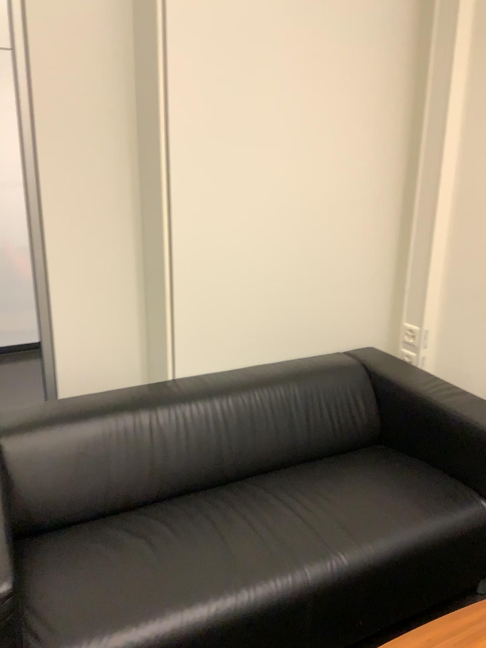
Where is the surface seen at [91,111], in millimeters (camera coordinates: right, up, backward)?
(-537, 732, -1923)

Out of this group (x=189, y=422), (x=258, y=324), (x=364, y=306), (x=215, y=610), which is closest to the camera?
(x=215, y=610)

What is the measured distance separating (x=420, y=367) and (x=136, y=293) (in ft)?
4.04

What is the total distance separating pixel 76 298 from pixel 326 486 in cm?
116

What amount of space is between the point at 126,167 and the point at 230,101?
1.49ft

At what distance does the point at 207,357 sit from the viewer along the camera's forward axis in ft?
6.95

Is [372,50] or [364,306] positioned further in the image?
[364,306]

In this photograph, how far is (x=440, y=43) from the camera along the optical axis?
6.82 feet

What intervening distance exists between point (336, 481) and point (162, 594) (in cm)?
81

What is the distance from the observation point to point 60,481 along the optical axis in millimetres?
1657

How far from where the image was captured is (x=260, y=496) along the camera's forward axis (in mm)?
1793

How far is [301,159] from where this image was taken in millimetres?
2080

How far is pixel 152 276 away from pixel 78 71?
777 millimetres

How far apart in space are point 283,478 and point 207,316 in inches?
26.0

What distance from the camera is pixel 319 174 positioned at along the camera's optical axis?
7.00 feet

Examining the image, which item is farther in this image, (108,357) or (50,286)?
(108,357)

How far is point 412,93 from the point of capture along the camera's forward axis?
2141 mm

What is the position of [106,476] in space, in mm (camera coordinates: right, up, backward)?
(-430, -504, -1713)

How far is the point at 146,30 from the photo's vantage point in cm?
191

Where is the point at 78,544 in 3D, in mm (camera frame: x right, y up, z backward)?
(-465, -646, -1535)

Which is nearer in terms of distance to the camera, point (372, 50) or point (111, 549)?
point (111, 549)

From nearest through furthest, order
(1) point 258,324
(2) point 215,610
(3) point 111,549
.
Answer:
(2) point 215,610 < (3) point 111,549 < (1) point 258,324

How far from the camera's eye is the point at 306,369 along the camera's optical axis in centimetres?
217
